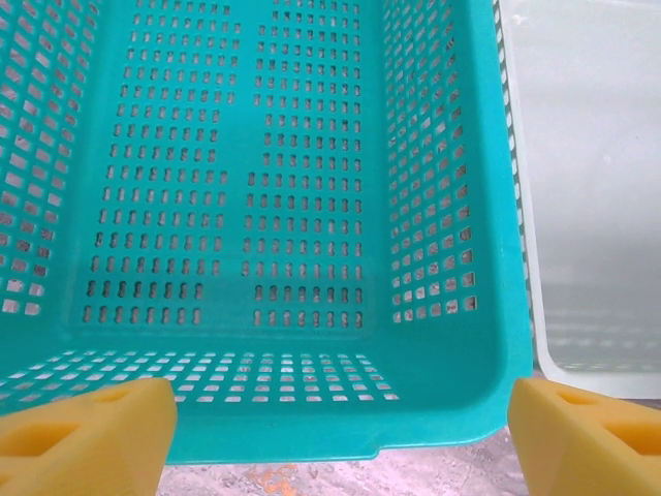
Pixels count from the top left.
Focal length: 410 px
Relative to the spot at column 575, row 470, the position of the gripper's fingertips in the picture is higher.
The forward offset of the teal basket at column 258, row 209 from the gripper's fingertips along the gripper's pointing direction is 18.1 centimeters.
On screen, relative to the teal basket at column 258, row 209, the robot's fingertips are lower.
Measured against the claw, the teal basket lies left.
